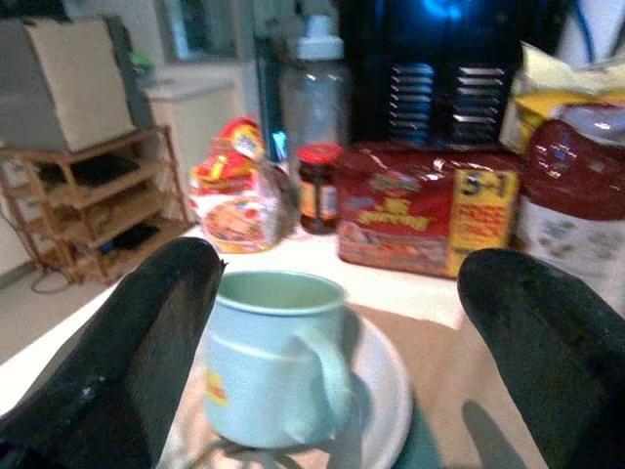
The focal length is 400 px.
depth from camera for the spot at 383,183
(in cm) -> around 39.1 cm
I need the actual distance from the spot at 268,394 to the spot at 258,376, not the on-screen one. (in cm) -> around 1.0 cm
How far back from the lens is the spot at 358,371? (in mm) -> around 244 mm
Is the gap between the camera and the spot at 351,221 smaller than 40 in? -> yes
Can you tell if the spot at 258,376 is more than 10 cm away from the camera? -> yes
